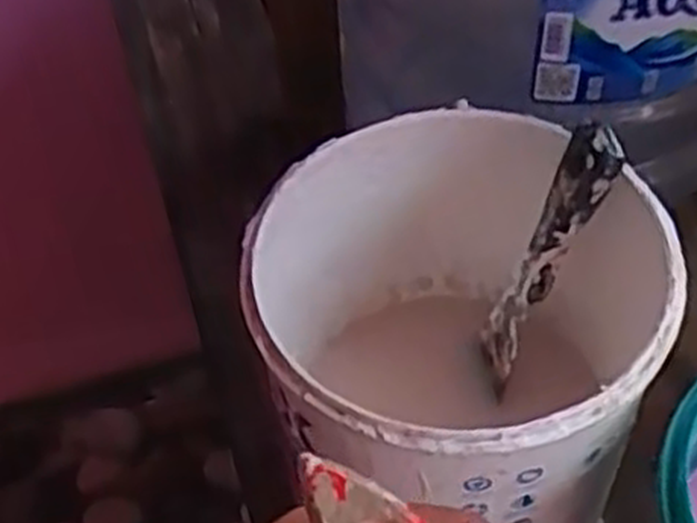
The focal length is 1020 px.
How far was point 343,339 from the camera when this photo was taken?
0.592 m

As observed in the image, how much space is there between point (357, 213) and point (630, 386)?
17.6 centimetres

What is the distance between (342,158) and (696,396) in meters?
0.186

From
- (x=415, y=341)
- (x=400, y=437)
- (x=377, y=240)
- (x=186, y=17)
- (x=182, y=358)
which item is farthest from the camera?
(x=182, y=358)

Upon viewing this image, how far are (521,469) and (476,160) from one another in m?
0.164

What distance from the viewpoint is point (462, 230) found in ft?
1.781

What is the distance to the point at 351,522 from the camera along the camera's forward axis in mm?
249

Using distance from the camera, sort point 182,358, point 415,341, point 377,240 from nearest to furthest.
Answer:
1. point 377,240
2. point 415,341
3. point 182,358

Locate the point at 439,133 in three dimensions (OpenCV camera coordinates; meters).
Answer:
(0.042, -0.059, 0.478)

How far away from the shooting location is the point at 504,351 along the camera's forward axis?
0.537m

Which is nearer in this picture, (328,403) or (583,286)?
(328,403)

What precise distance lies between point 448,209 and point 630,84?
116 millimetres

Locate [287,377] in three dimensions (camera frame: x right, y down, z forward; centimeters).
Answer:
(-2.4, 4.7, 40.3)

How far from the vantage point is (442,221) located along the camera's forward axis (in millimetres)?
534

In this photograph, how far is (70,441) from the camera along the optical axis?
139.3cm

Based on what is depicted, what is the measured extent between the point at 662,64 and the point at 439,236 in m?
0.145

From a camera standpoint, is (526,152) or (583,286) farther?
(583,286)

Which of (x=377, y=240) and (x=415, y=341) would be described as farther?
(x=415, y=341)

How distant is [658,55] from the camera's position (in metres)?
0.528

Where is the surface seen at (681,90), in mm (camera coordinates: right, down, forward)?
(178, -91, 554)

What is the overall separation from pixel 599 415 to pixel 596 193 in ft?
0.347

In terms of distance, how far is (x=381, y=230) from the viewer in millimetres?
530

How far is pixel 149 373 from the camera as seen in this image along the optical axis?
1.370 meters
